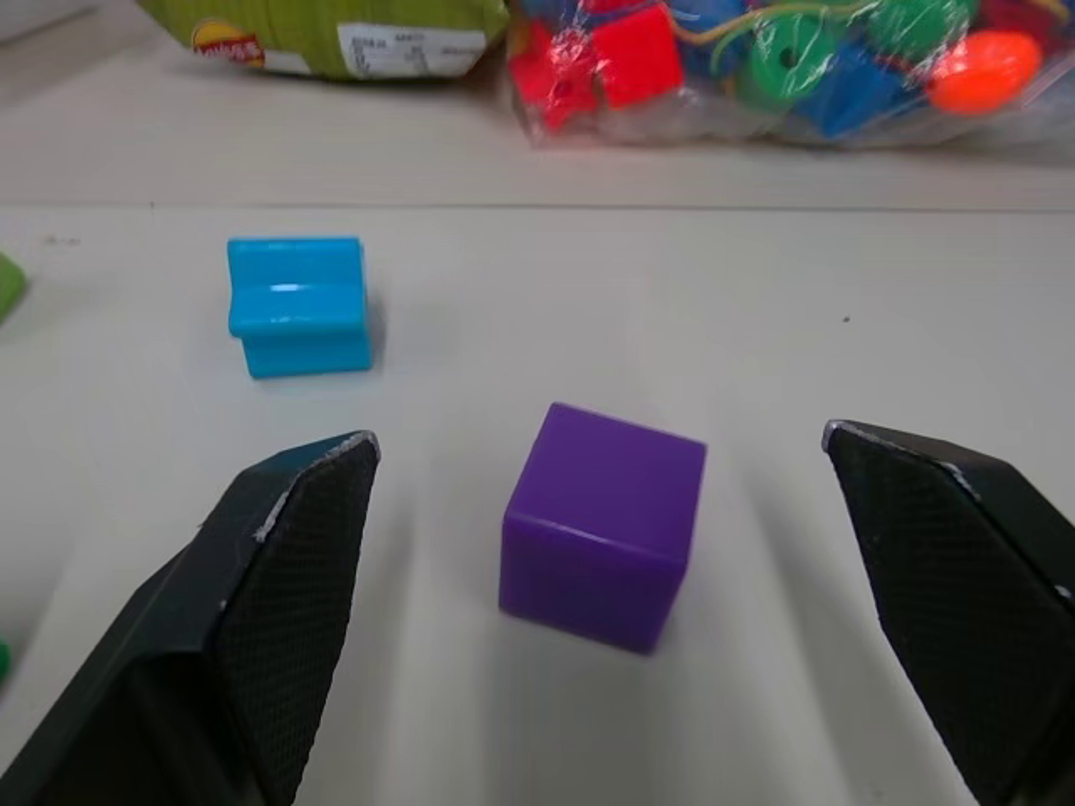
If rows were numbered upward starting from the bottom edge, which of the blue block at pixel (299, 306) or the purple cube at pixel (603, 526) would be in a higher-numbered row?
the blue block
Suppose the green snack packet at pixel (321, 31) and the blue block at pixel (299, 306) traded spots. Would the green snack packet at pixel (321, 31) then be farther from the camera than the blue block at pixel (299, 306)?
no
The blue block at pixel (299, 306) would vanish from the frame earliest under a pan in which direction, right or left?
right
If you listed the objects in the order a Hebrew reader scans a line, which comes first, the purple cube at pixel (603, 526) or the blue block at pixel (299, 306)?
the purple cube
If the green snack packet at pixel (321, 31) tows the purple cube at pixel (603, 526) behind it, which way is the pair heading in the image, right or left?
left
In a top-to-bottom list of what's in the photo, would the purple cube at pixel (603, 526) be placed ahead of the blue block at pixel (299, 306)?
no
